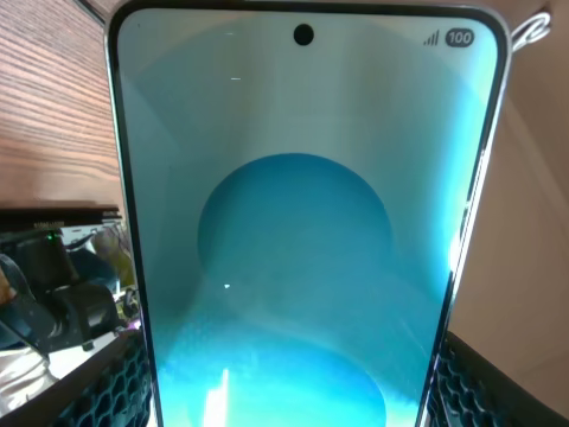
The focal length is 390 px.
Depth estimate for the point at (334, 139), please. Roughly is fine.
7 centimeters
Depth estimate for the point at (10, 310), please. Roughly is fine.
42 centimeters
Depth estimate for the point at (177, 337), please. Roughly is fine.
9 centimeters
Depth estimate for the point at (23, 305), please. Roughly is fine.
42 centimeters
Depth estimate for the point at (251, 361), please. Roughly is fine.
9 centimeters
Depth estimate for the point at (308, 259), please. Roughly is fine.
8 centimeters
